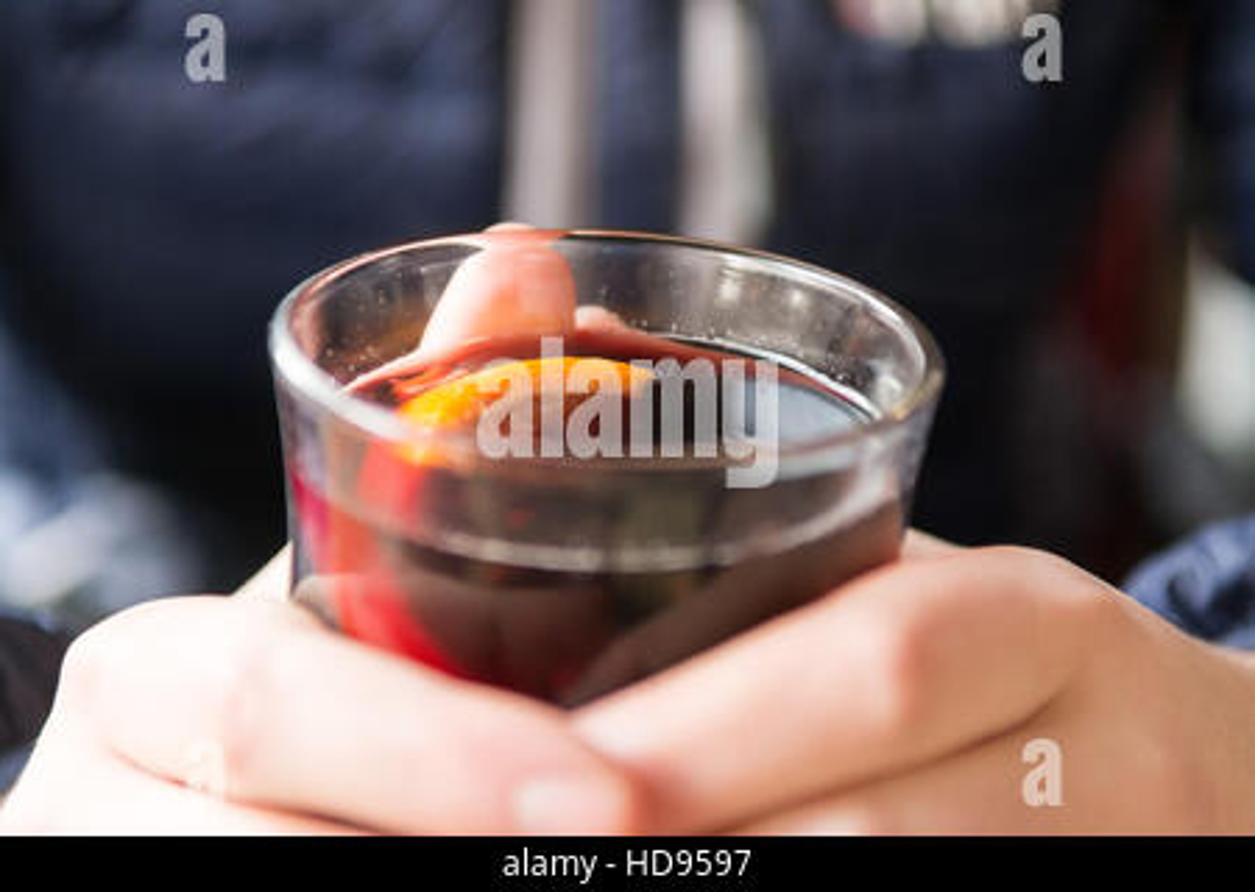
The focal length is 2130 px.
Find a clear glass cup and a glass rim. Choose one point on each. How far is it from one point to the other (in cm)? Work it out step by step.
Clear glass cup: pixel (595, 522), depth: about 25.3 cm
Glass rim: pixel (458, 441), depth: about 25.1 cm
Offset across the image: about 1.9 cm
Depth offset = 25.3 - 25.1 = 0.2 cm
Total distance = sqrt(offset across the image^2 + depth offset^2) = sqrt(1.9^2 + 0.2^2) = 1.9 cm
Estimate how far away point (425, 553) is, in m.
0.261
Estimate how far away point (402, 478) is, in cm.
25.7
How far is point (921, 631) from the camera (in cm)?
28.0
